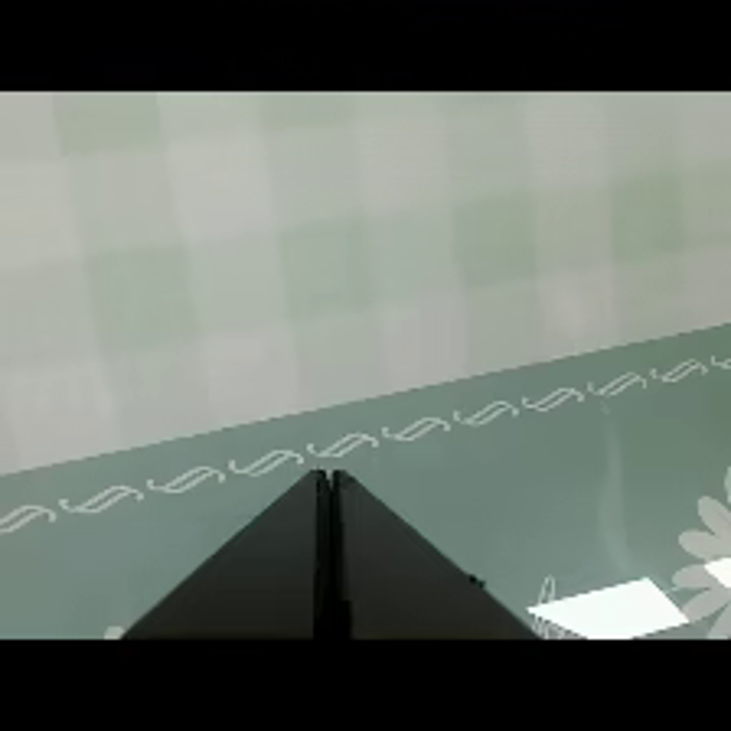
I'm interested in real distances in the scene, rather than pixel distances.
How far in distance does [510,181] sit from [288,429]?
0.489 feet

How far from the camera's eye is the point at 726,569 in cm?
42.1

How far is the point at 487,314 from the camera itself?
0.36m

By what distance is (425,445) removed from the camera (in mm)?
363

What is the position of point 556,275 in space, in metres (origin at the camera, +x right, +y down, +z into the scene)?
(0.101, -0.048, 0.367)

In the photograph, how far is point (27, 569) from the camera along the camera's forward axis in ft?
1.04

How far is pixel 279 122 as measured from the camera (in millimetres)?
321

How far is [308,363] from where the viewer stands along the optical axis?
0.34m

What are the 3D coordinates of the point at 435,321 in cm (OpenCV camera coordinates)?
(4.3, -2.6, 35.5)

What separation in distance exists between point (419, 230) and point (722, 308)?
0.17 metres

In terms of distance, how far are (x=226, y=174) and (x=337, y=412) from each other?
0.11 meters

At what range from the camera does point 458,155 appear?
0.34 metres

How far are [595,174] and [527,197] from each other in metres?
0.04

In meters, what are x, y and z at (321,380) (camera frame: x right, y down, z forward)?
(-0.008, 0.001, 0.345)

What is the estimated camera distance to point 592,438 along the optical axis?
0.39 m

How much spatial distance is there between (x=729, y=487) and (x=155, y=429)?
29.7 cm

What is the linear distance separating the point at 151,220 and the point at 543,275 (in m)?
0.18

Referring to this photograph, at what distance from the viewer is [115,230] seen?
0.31m
